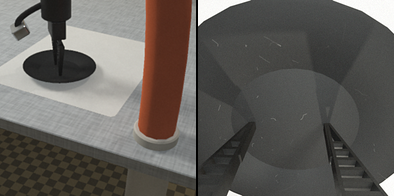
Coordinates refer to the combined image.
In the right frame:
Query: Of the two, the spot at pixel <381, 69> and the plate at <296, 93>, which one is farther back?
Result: plate at <296, 93>
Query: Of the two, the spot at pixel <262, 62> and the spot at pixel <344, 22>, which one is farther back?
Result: spot at pixel <262, 62>
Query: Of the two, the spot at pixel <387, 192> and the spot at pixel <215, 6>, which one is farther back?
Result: spot at pixel <387, 192>
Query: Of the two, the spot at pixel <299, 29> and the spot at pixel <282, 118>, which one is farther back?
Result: spot at pixel <282, 118>
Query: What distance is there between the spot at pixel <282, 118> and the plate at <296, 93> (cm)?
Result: 2.5
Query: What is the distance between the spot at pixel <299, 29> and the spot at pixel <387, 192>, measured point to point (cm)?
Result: 20.3
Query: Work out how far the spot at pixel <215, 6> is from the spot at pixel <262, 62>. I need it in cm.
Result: 4.1
